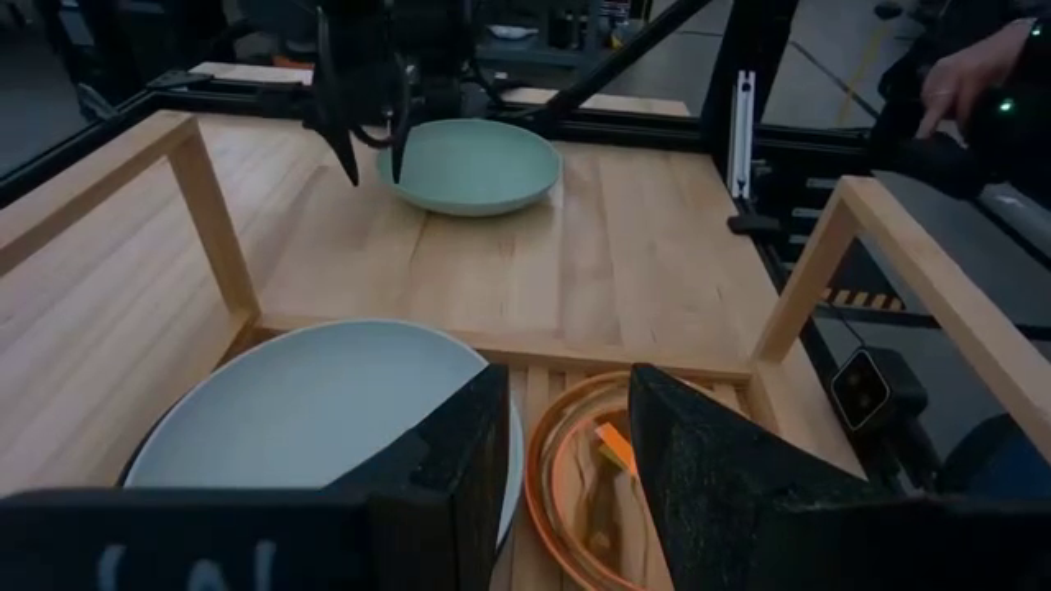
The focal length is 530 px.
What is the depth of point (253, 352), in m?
0.320
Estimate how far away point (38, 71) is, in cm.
271.5
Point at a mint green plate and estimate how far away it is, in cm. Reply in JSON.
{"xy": [480, 166], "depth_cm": 61.8}
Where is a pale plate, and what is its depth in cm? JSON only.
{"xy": [319, 396], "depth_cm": 32.8}
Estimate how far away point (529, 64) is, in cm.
336.8
